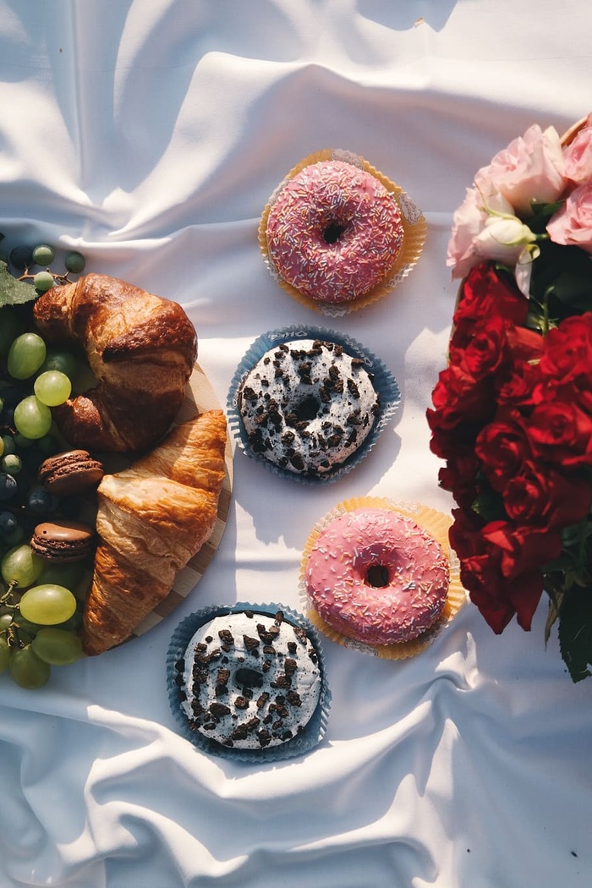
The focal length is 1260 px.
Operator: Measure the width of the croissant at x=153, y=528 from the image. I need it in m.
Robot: approximately 0.064 m
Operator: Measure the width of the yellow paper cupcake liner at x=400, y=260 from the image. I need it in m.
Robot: approximately 0.092 m
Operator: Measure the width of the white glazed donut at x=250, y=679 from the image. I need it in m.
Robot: approximately 0.085 m
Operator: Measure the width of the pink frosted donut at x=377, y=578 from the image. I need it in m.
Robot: approximately 0.081 m
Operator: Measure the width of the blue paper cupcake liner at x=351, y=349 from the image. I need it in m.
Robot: approximately 0.102 m
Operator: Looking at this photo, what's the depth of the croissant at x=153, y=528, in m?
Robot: approximately 0.700 m
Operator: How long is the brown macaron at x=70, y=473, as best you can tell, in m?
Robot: approximately 0.036 m
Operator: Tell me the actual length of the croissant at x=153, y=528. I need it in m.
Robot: approximately 0.155 m
